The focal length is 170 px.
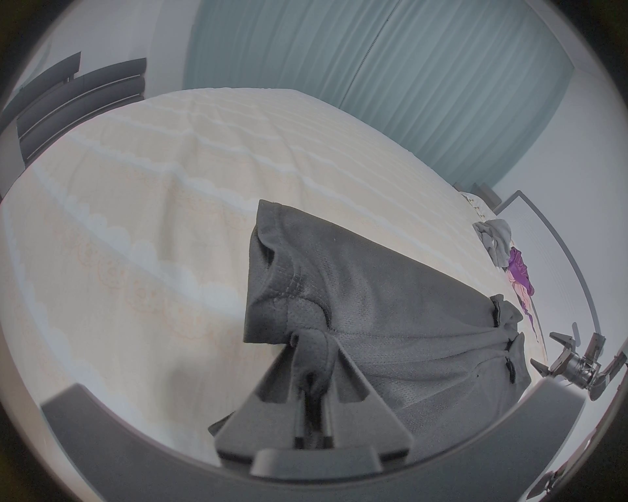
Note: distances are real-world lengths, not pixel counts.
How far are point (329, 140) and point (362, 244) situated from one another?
26.4cm

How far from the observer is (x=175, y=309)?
0.069 m

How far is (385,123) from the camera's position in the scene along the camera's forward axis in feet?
3.624

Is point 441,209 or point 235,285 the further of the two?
point 441,209

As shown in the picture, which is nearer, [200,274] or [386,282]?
[200,274]

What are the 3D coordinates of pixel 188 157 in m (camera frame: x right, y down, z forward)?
(-0.121, -0.091, 0.128)

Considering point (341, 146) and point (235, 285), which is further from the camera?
point (341, 146)

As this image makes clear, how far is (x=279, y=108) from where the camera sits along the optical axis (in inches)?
13.87

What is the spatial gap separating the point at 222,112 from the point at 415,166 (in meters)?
0.741

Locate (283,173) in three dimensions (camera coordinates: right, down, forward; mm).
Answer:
(-32, -83, 171)

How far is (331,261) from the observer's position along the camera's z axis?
0.443ft

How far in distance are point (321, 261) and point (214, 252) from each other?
2.97 inches

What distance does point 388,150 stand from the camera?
54.5 centimetres

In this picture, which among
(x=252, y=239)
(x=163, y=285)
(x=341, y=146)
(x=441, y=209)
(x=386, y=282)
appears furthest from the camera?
(x=441, y=209)

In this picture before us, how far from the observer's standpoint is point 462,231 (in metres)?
0.383

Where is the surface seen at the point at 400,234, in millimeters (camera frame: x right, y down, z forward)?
(111, -22, 201)

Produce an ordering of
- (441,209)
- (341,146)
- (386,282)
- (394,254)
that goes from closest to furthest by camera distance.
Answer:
1. (386,282)
2. (394,254)
3. (341,146)
4. (441,209)

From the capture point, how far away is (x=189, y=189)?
11.1 cm

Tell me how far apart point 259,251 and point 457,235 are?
0.438 metres

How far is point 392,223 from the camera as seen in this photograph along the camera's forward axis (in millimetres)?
207

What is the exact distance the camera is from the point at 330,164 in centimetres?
23.3

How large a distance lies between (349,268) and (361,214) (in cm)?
7.8

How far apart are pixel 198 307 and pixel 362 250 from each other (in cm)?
13.8
